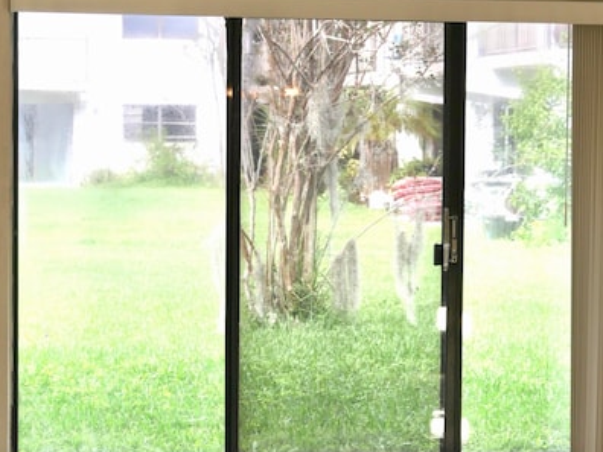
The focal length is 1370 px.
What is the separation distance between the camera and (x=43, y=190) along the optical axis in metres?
5.44

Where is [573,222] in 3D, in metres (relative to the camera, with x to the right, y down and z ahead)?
(1.11, -0.01, 5.62)

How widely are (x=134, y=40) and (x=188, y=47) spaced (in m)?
0.21

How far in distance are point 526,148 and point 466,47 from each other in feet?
1.58

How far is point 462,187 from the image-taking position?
18.5 feet

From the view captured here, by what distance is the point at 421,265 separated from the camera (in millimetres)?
5637

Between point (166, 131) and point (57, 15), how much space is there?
62 centimetres

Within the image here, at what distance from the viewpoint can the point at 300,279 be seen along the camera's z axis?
18.3 feet

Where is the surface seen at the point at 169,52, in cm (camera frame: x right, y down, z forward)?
(-52, -69, 548)

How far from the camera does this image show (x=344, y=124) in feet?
18.3

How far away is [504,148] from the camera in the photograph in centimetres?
567

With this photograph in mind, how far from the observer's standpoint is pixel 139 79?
18.0ft

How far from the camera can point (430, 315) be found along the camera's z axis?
564 centimetres

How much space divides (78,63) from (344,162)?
3.72ft

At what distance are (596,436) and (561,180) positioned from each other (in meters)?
1.07

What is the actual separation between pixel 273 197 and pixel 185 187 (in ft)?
1.17

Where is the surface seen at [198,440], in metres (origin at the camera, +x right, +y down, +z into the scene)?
(-0.42, 0.87, 5.54)

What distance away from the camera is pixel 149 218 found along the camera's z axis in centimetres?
549
